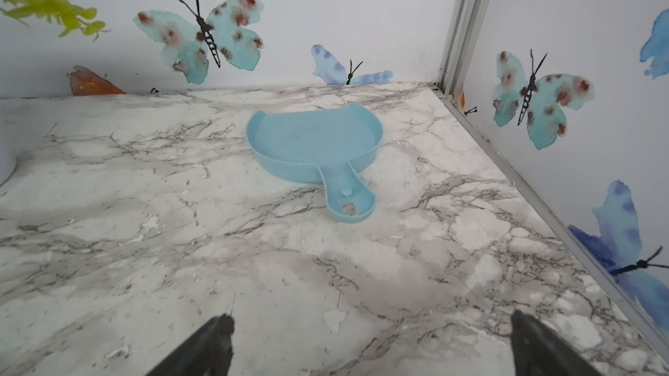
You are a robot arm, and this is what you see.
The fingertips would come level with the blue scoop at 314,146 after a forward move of 8.6in.
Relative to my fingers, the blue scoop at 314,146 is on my left.
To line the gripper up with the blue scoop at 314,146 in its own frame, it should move 2.1in left and 1.1in down.
